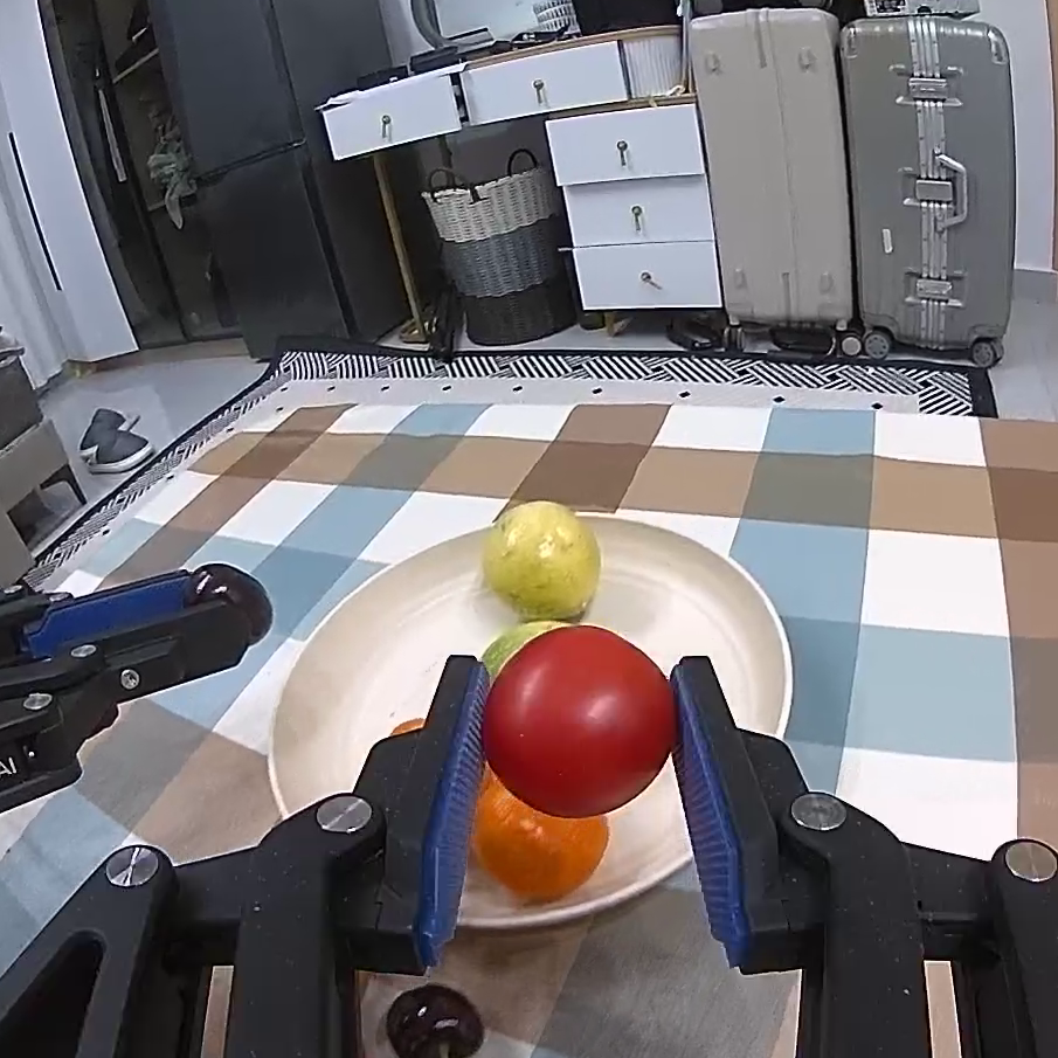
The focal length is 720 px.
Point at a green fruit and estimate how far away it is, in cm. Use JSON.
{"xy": [539, 552], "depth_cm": 31.0}
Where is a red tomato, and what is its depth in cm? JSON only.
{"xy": [578, 710], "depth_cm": 10.7}
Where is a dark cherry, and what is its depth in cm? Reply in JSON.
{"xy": [435, 1022], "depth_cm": 17.0}
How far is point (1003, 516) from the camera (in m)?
0.34
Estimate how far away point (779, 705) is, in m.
0.24
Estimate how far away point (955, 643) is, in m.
0.28
